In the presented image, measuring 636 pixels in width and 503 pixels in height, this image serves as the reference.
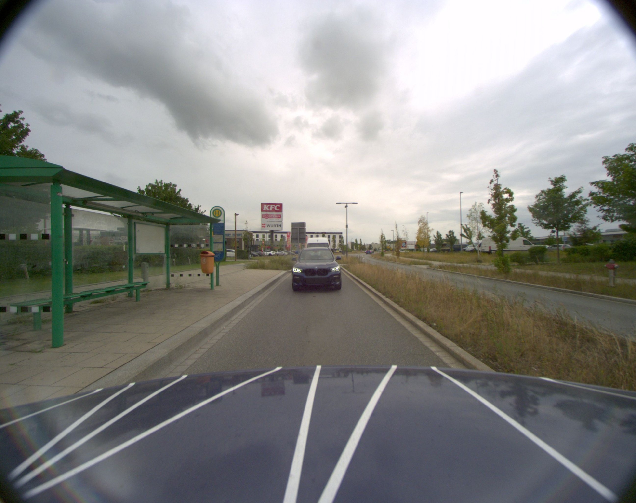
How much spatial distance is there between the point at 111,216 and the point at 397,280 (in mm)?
8840

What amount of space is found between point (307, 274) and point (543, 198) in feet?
64.9

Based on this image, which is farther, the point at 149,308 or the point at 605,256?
the point at 605,256

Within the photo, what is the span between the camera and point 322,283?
8.03 metres

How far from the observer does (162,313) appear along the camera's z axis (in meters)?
5.28

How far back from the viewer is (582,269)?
13814 mm

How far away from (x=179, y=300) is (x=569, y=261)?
2605cm

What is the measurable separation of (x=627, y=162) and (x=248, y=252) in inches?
1407

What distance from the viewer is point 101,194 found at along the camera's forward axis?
348 cm

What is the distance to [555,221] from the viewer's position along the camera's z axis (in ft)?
52.6

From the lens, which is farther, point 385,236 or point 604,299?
point 385,236

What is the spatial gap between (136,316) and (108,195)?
274cm

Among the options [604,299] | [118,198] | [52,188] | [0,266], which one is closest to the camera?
[52,188]

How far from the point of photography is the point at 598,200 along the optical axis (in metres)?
12.3

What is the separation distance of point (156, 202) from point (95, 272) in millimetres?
7851

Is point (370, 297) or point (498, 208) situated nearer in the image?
point (370, 297)

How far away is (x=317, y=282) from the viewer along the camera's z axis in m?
7.82

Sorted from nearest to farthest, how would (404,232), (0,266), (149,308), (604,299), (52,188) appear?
(52,188) < (149,308) < (604,299) < (0,266) < (404,232)

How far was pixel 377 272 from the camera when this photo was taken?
11665mm

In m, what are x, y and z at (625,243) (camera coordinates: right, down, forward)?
(20.81, -0.72, 15.16)

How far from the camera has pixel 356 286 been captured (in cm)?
978

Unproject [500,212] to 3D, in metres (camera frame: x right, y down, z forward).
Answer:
(10.29, -2.35, 12.65)

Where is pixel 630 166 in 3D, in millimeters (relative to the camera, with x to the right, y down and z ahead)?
(17144, -4783, 12284)
